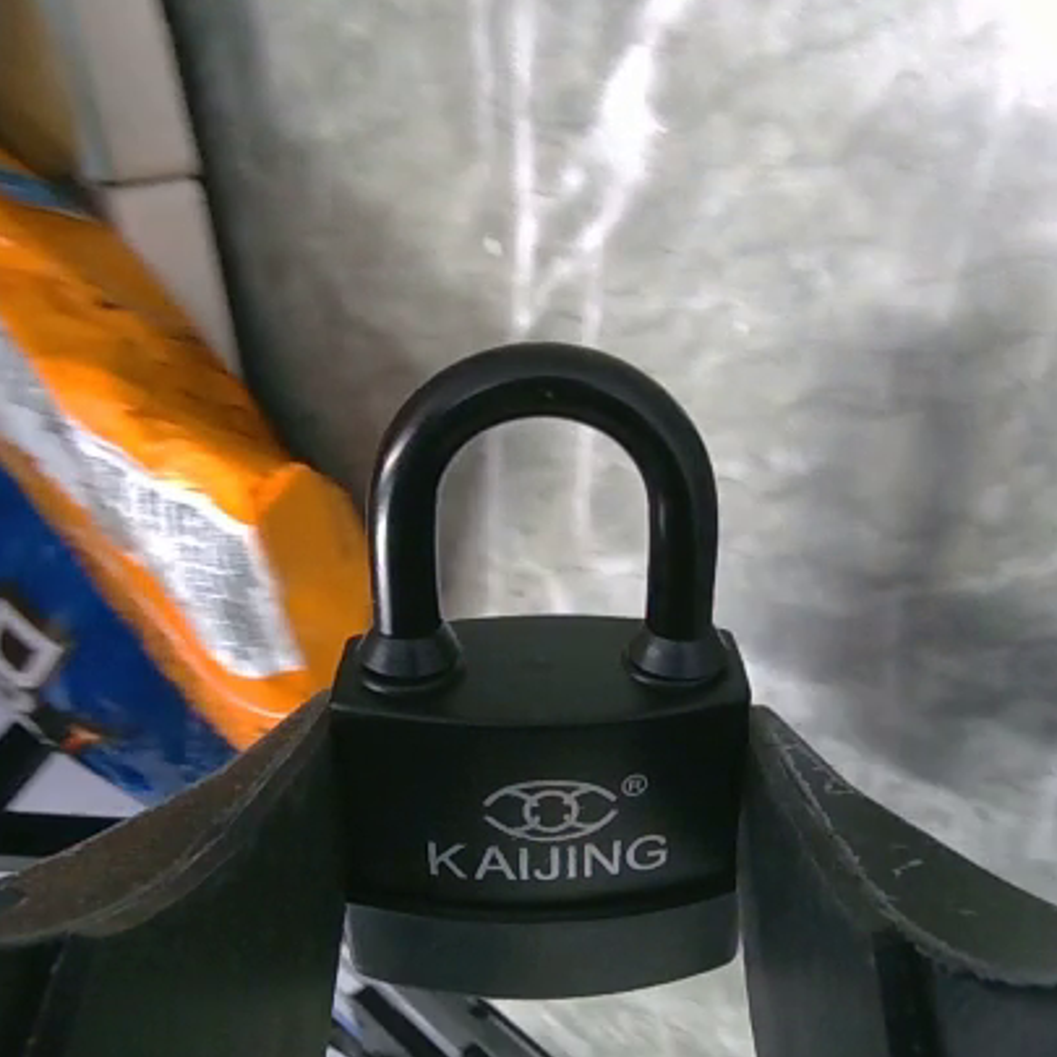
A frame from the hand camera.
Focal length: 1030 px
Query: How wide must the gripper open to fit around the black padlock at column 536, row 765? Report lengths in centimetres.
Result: 5.3
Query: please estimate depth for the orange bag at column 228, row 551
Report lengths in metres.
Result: 0.206
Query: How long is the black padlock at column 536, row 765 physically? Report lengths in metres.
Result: 0.085
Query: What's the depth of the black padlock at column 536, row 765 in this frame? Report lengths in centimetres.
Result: 12.6
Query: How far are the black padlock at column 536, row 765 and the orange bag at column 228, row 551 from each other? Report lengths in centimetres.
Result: 10.9
